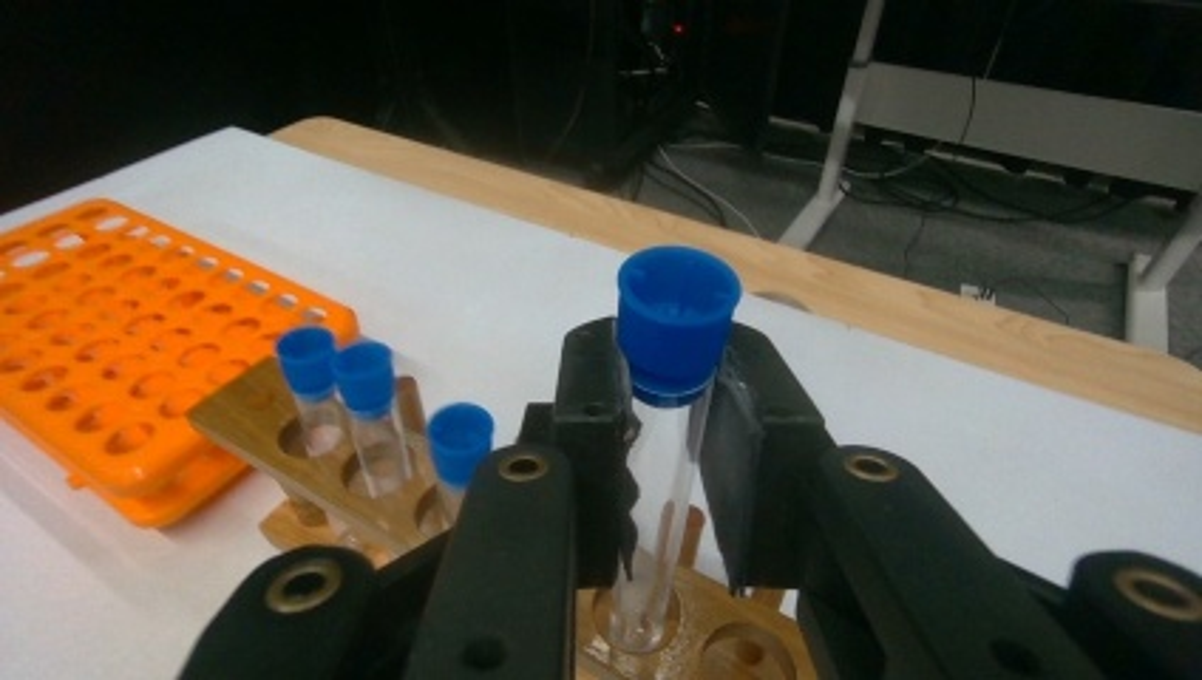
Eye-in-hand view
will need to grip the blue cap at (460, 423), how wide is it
approximately 1.4 centimeters
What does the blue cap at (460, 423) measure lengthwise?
approximately 2.0 centimeters
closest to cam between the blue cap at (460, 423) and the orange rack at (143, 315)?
the blue cap
